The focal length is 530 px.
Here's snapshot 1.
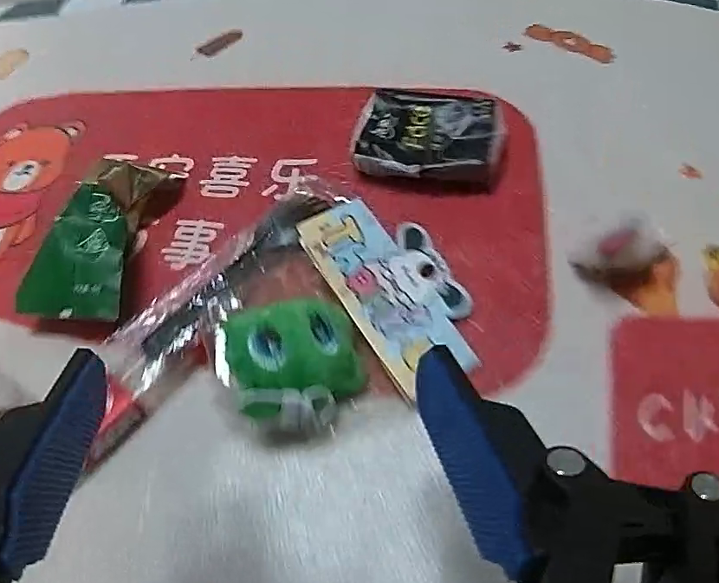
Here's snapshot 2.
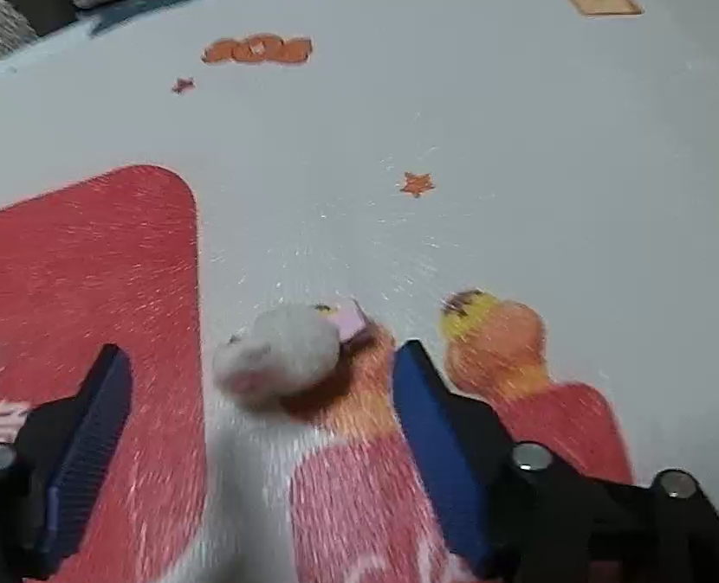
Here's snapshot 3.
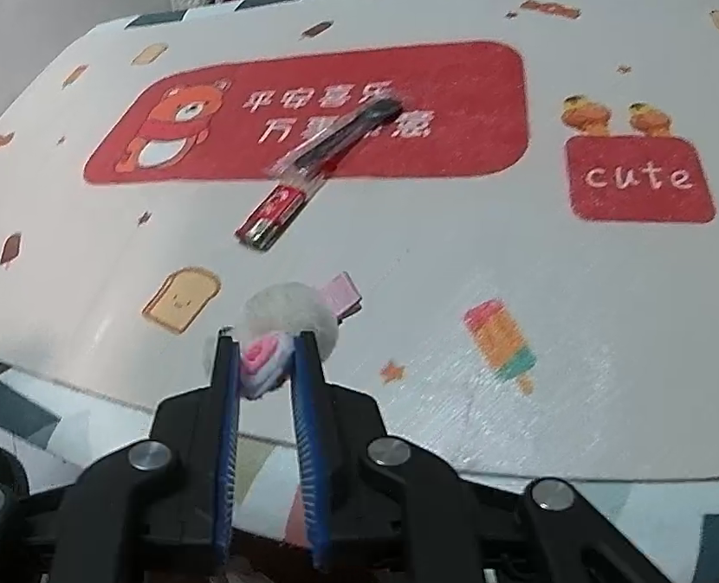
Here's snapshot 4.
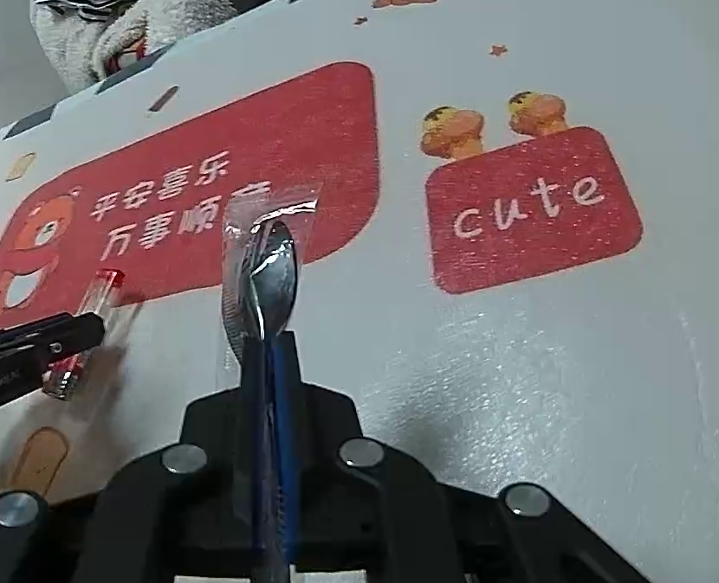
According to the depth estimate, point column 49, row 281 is 0.35 meters from the camera.
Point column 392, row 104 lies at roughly 0.31 meters from the camera.
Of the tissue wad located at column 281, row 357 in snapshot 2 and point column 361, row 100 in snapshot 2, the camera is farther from point column 361, row 100 in snapshot 2.
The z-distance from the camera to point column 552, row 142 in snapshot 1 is 0.25 meters.
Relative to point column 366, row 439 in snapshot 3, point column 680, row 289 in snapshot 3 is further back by 0.15 meters.
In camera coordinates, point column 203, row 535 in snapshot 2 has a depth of 0.14 meters.
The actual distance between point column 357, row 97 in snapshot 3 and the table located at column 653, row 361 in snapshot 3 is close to 0.30 meters.
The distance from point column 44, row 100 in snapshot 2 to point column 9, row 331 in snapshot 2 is 0.17 meters.
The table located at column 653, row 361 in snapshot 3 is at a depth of 0.23 meters.
